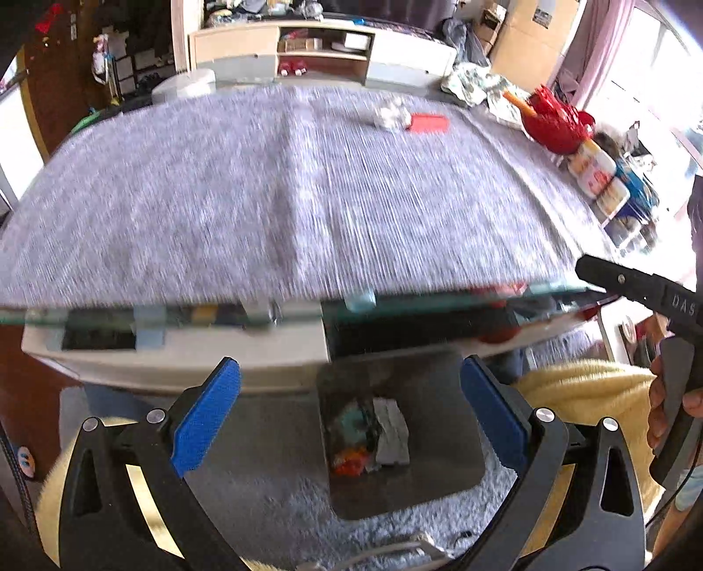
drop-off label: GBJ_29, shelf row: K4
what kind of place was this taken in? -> It looks like a cluttered living room in a home.
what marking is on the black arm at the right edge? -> Light lettering that looks like "DAS"
Tell me whether the grey bin near [440, 483] is closer to the camera than the point near [391, 435]. Yes or no? -> yes
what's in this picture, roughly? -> A wide-angle view of a cluttered room, with a cloth-covered table, an open bin holding some rubbish below it, and black gripper jaws with blue pads in the foreground.
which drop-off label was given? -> The drop-off label is GBJ_29.
